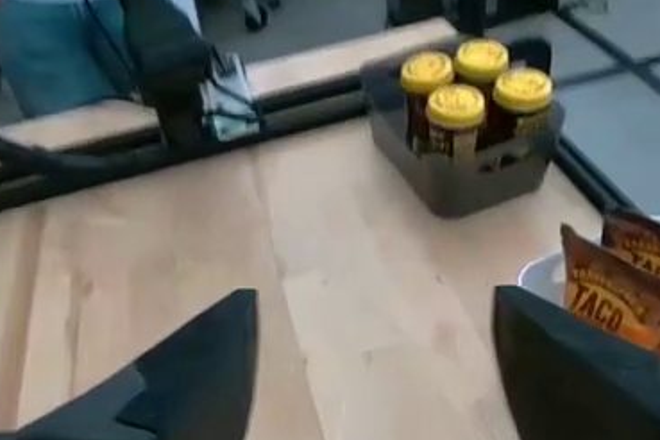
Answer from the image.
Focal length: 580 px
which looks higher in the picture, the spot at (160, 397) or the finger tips the finger tips
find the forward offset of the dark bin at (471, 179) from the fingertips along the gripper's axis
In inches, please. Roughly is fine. 16 in
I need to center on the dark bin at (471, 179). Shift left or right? right
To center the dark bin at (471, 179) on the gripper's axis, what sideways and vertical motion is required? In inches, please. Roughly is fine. 5 in to the right, 4 in down
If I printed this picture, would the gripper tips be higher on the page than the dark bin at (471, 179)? no
